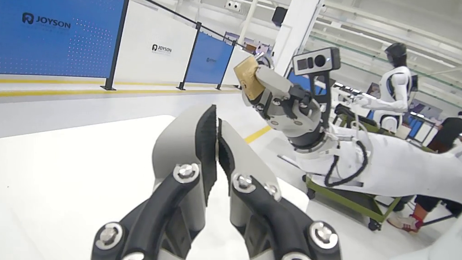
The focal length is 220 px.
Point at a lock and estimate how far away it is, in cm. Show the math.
Location: (247, 78)
Edges: (242, 61), (259, 95)
Apparent span = √((259 - 242)² + (95 - 61)²) = 38 px
True span ≈ 4.5 cm
Depth = focal length · true span / apparent span = 220 · 4.5 / 38 = 26.1 cm
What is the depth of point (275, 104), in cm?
29.0
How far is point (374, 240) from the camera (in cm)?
172.0
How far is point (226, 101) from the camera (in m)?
4.00
